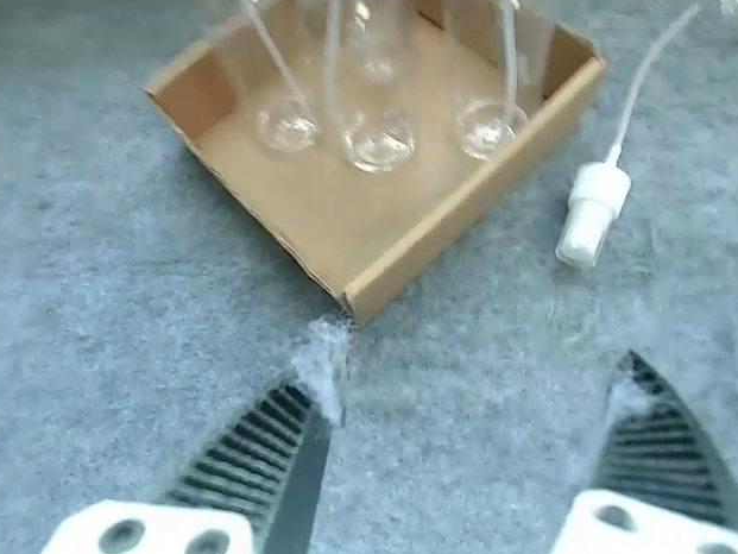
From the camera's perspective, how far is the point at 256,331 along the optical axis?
256 millimetres

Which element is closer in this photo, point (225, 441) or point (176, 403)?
point (225, 441)

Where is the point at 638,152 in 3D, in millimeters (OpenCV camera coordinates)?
(129, -60, 259)

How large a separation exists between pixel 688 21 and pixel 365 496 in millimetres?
287

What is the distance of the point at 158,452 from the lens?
241 millimetres

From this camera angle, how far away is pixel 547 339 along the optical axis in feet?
0.771

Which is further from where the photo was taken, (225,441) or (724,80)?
(724,80)

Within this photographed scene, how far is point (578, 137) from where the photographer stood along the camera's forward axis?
267 mm

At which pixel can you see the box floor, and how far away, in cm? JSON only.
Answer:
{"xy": [342, 218], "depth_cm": 27.0}

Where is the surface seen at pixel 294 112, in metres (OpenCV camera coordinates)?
(-0.042, -0.091, 0.297)

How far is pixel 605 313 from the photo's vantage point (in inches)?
9.26

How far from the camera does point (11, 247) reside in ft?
0.967

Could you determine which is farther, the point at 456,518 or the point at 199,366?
the point at 199,366

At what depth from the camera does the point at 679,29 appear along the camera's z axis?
28.1 centimetres

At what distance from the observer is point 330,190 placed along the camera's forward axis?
277 mm

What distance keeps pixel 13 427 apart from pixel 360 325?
173 mm

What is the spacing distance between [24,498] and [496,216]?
253 mm

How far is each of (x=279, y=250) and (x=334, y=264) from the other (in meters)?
0.030
